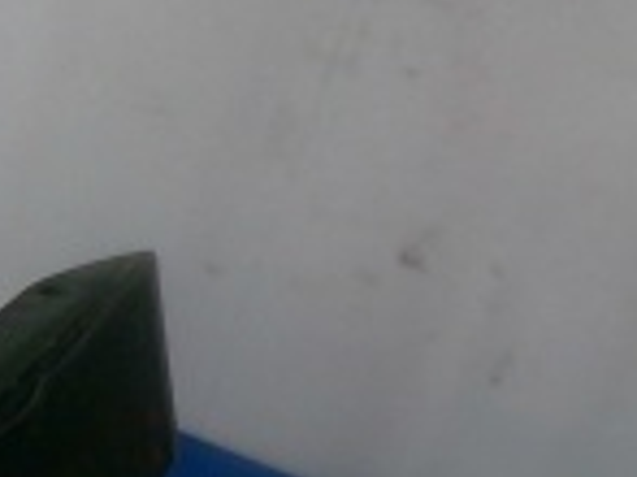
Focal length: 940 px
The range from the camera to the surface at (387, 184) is 26.5 centimeters.
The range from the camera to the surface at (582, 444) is 26.5 centimeters.
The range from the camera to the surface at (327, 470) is 28.6 centimeters.
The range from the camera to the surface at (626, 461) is 26.3 centimeters.
